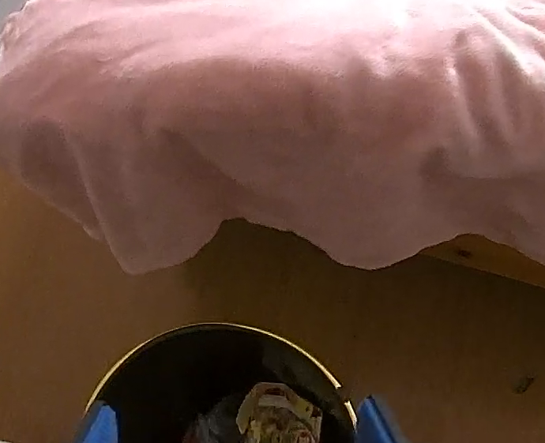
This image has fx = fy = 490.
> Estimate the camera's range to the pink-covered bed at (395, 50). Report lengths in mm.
274 millimeters
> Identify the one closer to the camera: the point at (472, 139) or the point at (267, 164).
the point at (472, 139)
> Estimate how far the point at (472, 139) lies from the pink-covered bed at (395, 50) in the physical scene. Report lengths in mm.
70 millimeters
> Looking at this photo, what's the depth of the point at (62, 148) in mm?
342 millimeters
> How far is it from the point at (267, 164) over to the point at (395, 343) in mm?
399 millimeters
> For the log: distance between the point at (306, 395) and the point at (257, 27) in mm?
349 millimeters
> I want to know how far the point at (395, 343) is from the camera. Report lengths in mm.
624 millimeters
